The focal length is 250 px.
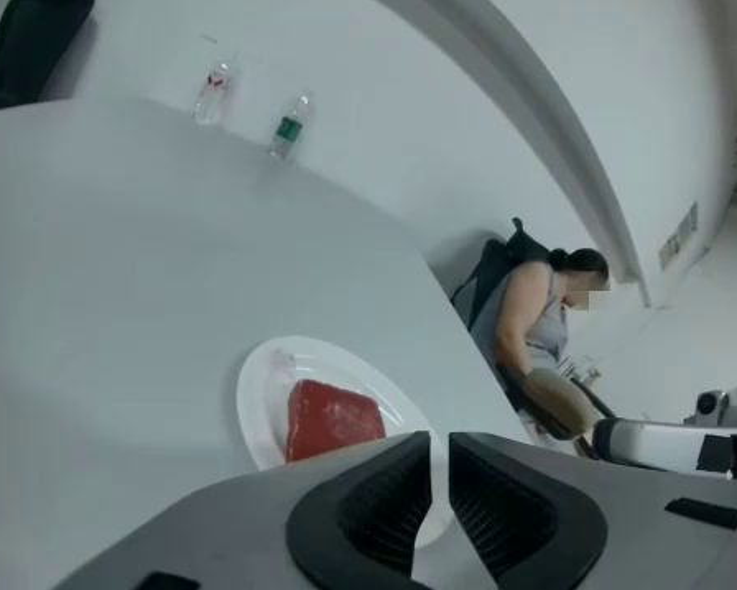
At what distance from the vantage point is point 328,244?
1.321 ft

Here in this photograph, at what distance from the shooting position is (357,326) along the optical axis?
27.1cm

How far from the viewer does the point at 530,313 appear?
23.61 inches

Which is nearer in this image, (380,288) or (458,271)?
(380,288)

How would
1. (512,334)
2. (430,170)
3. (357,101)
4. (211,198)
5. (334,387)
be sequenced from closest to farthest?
(334,387) < (211,198) < (512,334) < (357,101) < (430,170)

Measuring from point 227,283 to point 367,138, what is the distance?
28.66 inches

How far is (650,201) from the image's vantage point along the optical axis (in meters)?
0.768

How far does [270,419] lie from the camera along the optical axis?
13.9 cm

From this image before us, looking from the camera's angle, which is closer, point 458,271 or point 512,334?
point 512,334

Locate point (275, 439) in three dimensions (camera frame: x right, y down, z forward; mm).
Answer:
(-57, 81, 130)

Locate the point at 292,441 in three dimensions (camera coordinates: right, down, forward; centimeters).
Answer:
(-4.7, 8.1, 12.9)

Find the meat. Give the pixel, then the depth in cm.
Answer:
(333,418), 15.0 cm

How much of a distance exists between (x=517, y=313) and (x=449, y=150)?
2.016 feet

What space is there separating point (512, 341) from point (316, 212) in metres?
0.566

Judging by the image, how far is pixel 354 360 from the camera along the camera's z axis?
0.209m

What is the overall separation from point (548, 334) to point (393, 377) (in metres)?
0.666

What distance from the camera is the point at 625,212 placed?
80.6 cm

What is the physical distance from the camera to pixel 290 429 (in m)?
0.137
